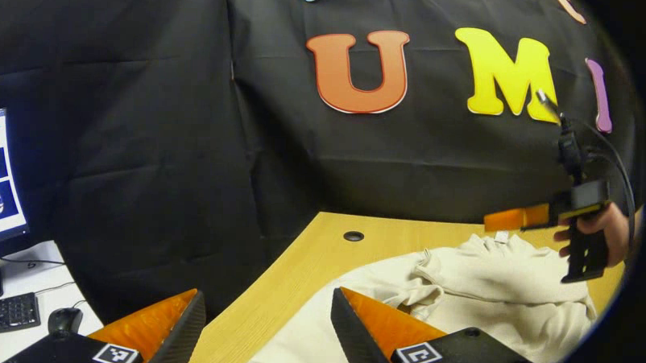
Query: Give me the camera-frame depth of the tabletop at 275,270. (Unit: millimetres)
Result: 473 mm
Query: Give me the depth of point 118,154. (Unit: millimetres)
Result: 496 mm
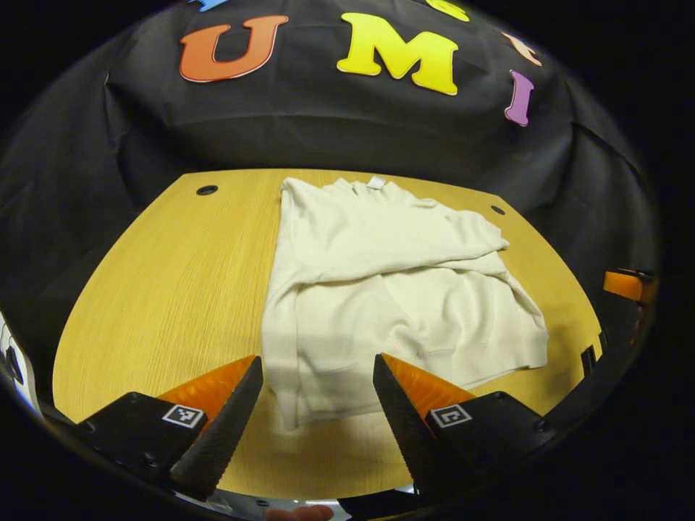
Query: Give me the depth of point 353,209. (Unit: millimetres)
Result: 399 mm
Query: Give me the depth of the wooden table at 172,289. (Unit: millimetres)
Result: 230 mm
